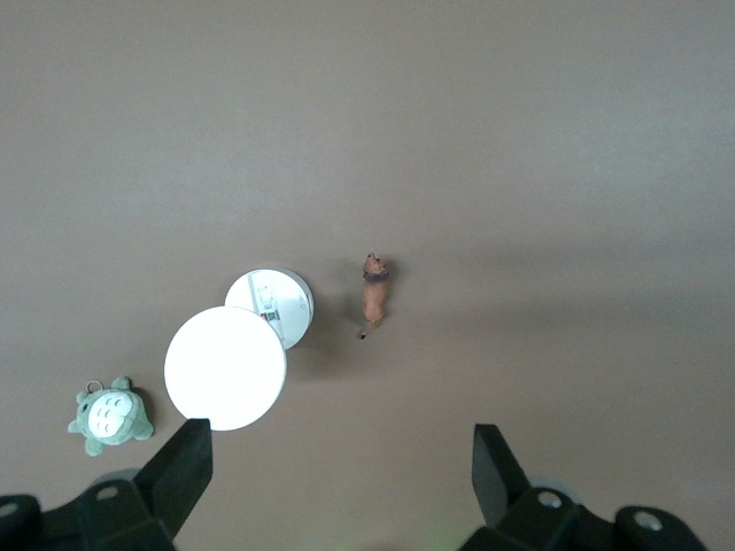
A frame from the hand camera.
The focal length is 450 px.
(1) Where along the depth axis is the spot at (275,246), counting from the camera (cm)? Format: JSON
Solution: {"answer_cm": 62.7}
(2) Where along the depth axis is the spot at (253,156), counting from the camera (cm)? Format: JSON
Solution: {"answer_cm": 60.8}
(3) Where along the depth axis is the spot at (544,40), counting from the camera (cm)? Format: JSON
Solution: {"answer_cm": 57.6}
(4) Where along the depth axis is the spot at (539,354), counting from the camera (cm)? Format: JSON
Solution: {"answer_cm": 64.3}
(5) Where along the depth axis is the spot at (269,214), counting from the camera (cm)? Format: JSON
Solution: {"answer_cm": 62.0}
